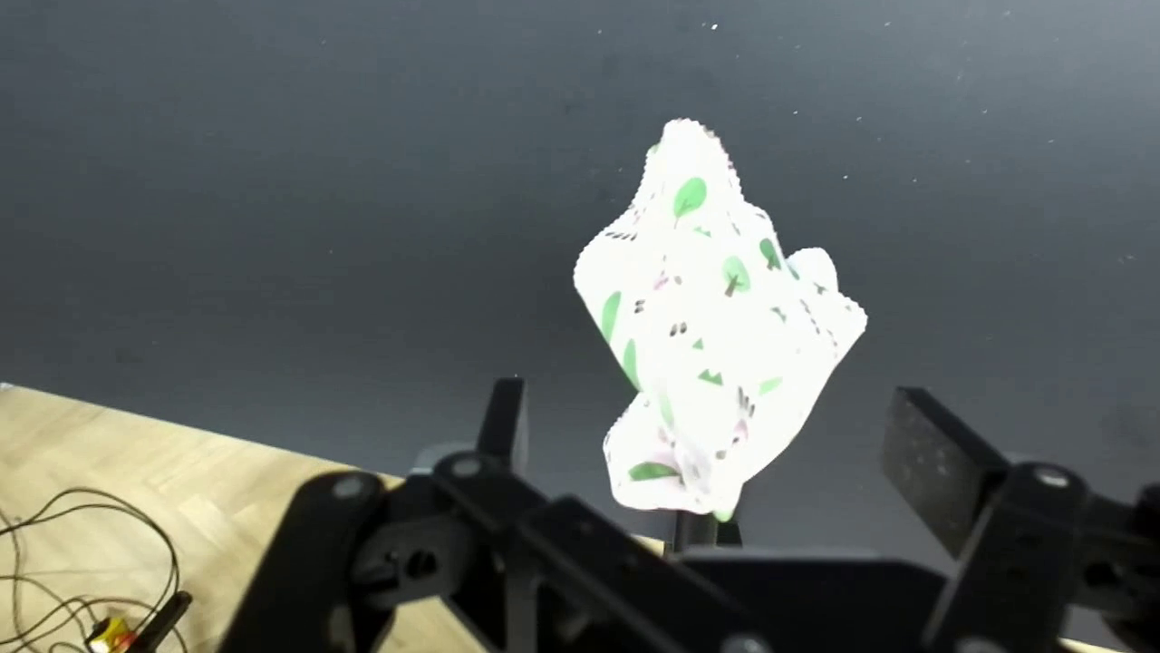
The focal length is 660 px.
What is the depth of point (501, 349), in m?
0.525
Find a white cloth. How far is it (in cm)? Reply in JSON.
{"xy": [727, 318], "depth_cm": 20.1}
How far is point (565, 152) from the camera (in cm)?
45.8
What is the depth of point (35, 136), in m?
0.482
